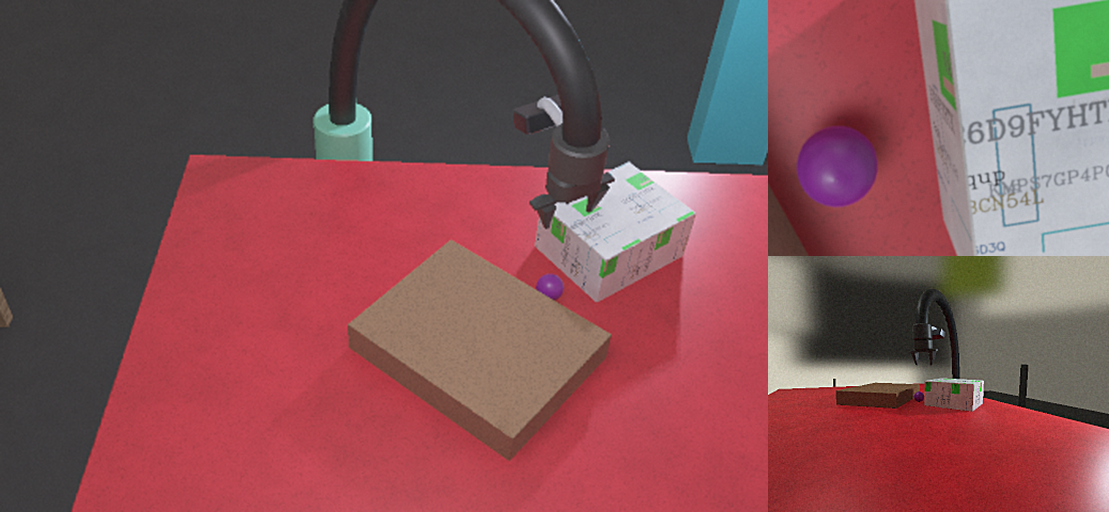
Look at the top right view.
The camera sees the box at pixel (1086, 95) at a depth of 15.5 cm.
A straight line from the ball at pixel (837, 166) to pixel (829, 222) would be 5.4 cm long.
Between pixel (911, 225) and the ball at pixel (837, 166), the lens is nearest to the ball at pixel (837, 166).
